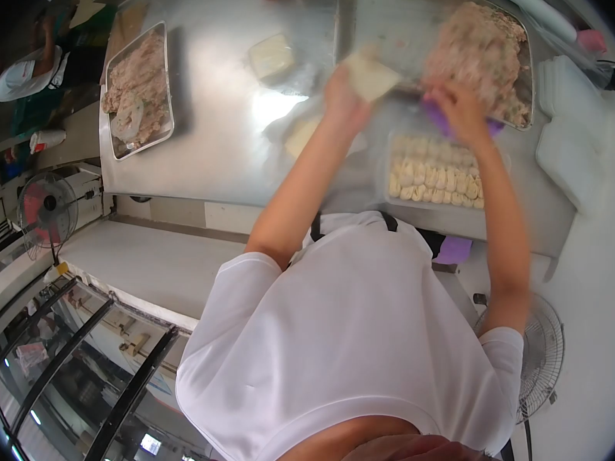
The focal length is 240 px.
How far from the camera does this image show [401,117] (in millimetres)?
461

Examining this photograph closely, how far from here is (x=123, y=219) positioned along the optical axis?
1.825 m

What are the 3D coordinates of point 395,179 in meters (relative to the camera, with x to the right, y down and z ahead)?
(0.189, -0.111, 0.482)

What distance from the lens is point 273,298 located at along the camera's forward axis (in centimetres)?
23.8

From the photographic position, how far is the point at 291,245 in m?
0.381

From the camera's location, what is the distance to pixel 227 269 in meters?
0.326

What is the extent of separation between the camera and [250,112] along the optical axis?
52.1cm

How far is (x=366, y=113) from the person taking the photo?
0.321 meters

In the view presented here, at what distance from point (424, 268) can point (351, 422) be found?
25.3 centimetres

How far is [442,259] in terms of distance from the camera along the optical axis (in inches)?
46.11

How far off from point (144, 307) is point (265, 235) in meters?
1.011

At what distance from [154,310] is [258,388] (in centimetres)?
106.7

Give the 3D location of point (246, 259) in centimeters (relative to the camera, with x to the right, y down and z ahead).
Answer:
(-8.8, 4.1, 33.7)

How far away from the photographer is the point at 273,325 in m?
0.210

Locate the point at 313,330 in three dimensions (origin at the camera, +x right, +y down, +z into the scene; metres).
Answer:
(0.006, 0.092, 0.206)

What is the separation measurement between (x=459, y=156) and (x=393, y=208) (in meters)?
0.217

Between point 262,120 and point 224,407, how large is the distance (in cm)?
55.2
